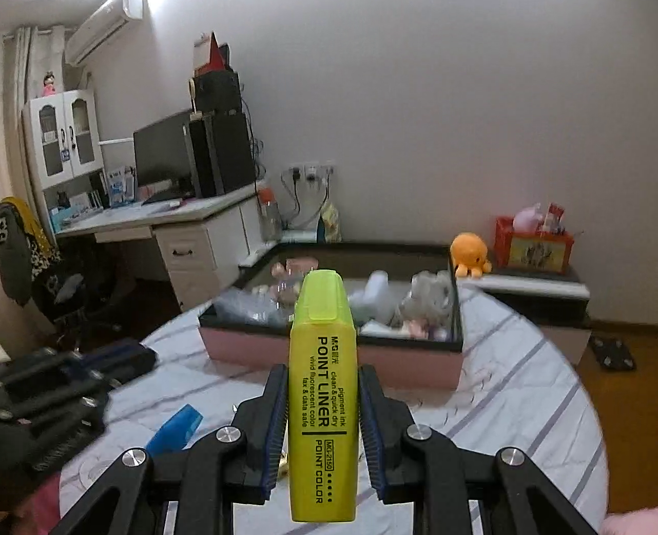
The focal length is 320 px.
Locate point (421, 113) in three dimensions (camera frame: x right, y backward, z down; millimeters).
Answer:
(397, -1217, -673)

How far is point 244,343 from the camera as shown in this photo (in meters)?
0.324

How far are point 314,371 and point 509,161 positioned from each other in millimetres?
1425

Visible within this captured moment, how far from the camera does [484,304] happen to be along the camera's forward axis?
399 mm

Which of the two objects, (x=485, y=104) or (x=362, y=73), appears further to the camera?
(x=362, y=73)

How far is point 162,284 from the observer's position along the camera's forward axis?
7.541 feet

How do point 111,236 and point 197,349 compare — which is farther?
point 111,236

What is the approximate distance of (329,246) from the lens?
50.8 centimetres

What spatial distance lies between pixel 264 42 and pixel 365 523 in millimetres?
1735

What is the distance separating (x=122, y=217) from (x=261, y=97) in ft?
3.048

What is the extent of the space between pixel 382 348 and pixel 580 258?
151.4 centimetres

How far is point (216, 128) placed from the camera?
1216mm

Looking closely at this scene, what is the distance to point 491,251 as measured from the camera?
4.267ft

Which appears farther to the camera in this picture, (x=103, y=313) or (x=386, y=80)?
(x=103, y=313)

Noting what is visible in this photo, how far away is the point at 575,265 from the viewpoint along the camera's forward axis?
1.225 m

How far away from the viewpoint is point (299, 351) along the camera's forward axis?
0.111m

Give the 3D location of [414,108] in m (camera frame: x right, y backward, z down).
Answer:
(0.372, -1.217, -0.694)

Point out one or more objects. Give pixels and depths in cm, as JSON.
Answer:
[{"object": "pink box", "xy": [258, 351], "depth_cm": 32.3}, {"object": "red box", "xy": [535, 249], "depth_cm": 108.4}, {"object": "yellow highlighter", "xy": [323, 406], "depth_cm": 9.7}, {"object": "white desk", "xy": [163, 224], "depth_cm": 119.4}, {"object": "orange plush octopus", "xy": [469, 254], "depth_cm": 111.3}, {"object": "dark monitor", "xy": [163, 157], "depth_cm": 151.4}]
